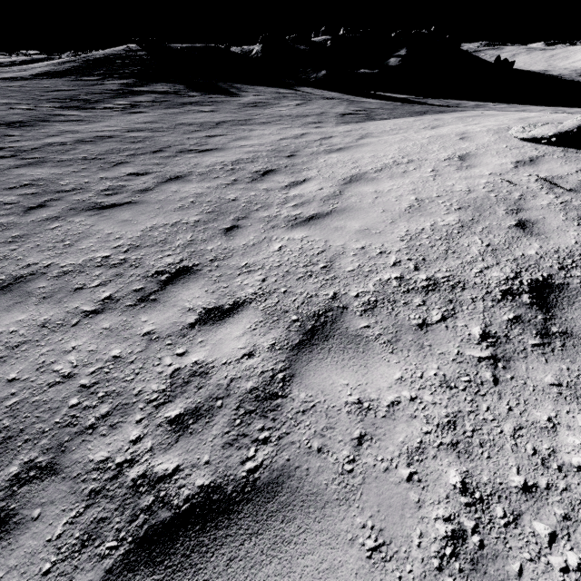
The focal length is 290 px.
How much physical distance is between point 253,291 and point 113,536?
2.40m

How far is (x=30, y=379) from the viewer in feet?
8.93

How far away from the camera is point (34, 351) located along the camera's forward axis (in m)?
2.97

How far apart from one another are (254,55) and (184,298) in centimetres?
3313

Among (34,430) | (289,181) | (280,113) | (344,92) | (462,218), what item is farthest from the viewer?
(344,92)

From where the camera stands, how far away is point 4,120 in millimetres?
10719

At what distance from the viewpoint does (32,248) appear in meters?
4.58

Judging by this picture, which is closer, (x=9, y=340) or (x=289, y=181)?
(x=9, y=340)

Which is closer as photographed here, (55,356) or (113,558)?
(113,558)

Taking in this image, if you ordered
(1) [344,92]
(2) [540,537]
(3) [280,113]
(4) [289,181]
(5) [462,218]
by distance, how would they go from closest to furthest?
(2) [540,537], (5) [462,218], (4) [289,181], (3) [280,113], (1) [344,92]

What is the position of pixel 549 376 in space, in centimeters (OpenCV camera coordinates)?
(196, 65, 220)

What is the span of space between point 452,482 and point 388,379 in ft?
2.51

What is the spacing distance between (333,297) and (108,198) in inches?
218

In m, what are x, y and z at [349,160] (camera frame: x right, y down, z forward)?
(1.42, -3.11, 6.93)

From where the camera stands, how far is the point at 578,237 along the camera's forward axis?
3398 mm

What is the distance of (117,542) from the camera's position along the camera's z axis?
178cm

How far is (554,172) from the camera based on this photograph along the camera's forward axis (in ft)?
15.4

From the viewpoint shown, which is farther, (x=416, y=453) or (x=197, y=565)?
(x=416, y=453)

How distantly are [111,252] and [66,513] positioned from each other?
136 inches

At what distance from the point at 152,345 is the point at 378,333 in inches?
89.6

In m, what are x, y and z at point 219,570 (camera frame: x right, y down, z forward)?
(-0.40, 1.56, 1.62)

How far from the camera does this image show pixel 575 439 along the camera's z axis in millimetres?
1855

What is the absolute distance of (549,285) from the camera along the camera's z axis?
9.55ft
